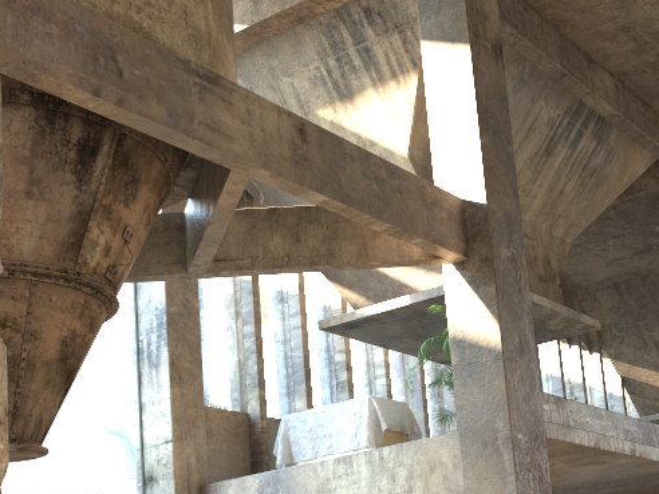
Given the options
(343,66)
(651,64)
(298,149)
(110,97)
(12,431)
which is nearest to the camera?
(110,97)

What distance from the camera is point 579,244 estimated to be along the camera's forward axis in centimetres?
2130

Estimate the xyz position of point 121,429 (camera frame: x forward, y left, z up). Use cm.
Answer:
(6016, 1044, -920)

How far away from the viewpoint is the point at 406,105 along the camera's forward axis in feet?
47.9

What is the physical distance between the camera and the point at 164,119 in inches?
353

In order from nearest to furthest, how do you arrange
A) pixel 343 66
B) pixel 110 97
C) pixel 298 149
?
pixel 110 97 < pixel 298 149 < pixel 343 66

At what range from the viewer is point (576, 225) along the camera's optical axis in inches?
713

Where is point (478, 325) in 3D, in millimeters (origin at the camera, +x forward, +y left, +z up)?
(11817, -1501, -787)

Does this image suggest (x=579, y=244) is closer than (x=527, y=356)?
No

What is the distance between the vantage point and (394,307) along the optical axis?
15.2 m

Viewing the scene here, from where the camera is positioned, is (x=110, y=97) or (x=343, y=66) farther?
(x=343, y=66)

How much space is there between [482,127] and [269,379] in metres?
24.2

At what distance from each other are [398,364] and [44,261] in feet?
172

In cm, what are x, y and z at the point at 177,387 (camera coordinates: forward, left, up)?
(1446, 183, -171)

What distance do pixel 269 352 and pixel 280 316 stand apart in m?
20.2

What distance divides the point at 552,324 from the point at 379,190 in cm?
617

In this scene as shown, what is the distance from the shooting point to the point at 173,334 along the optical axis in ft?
48.1

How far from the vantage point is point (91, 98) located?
8.48 m

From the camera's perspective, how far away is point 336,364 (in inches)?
678

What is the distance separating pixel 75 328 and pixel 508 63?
7.77 m

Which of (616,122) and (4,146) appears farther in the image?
(616,122)

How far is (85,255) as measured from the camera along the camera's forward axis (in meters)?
9.54

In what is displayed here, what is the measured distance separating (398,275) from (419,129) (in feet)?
6.53
